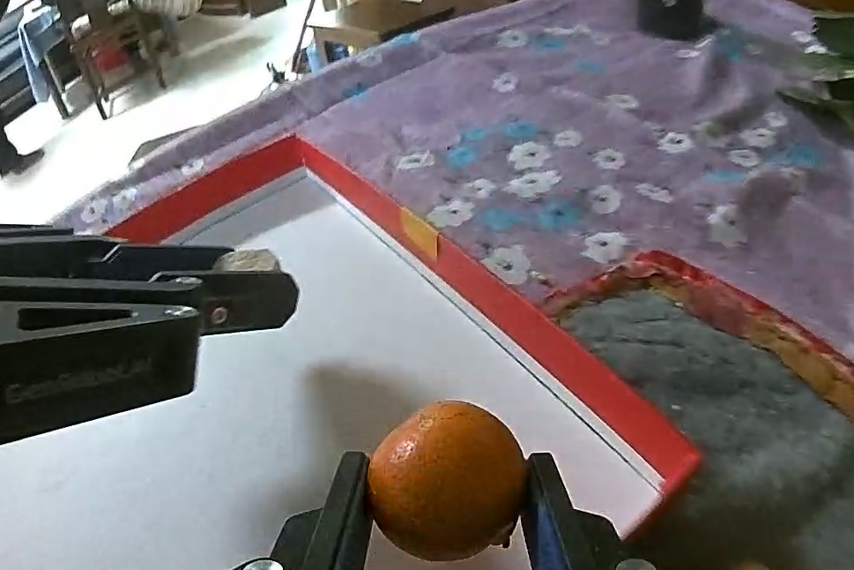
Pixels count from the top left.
[INFO] true width of the orange at (449, 476) (cm): 3.3
[INFO] further back: the purple flowered cloth or the orange at (449, 476): purple flowered cloth
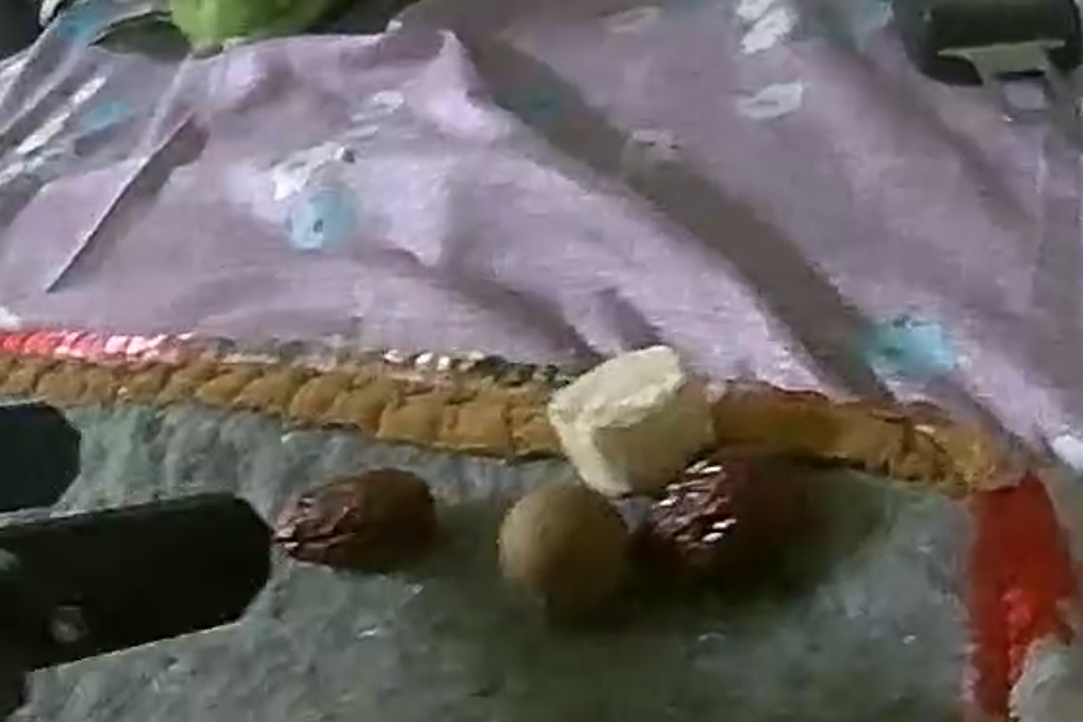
[INFO] true width of the brown ball at (564, 547) (cm): 2.2
